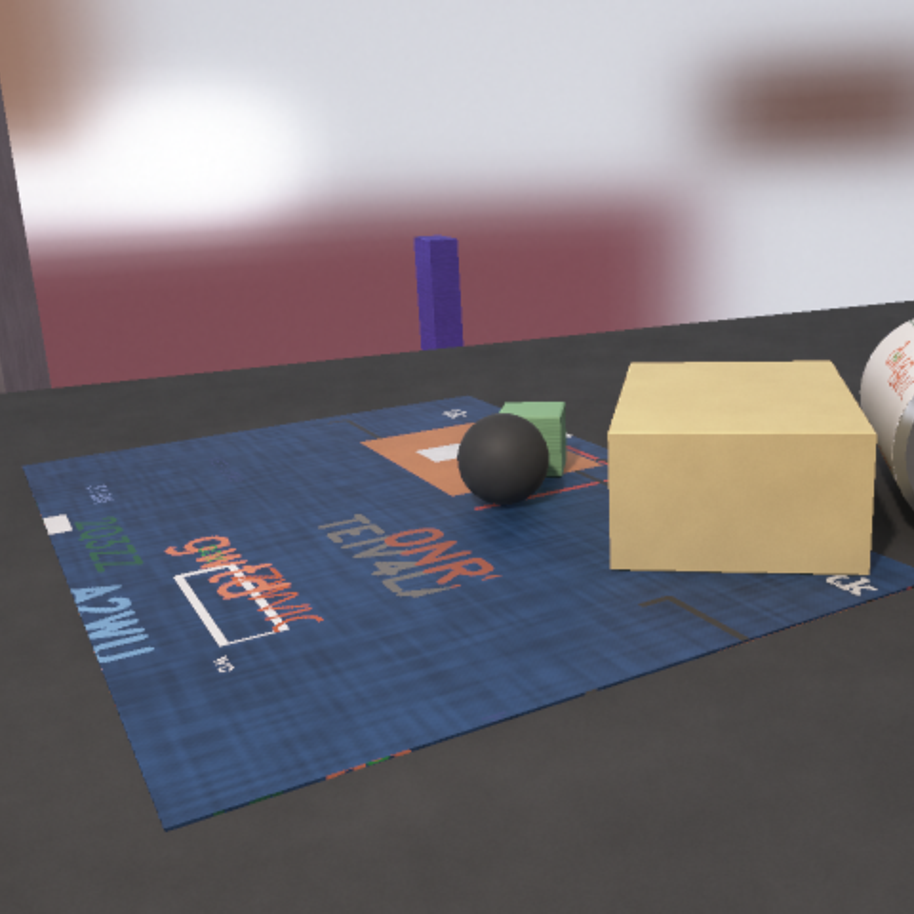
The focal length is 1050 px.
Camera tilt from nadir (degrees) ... 74
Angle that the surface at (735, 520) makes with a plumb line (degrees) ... 0
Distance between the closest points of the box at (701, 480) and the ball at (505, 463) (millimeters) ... 33
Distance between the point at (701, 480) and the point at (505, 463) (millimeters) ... 101
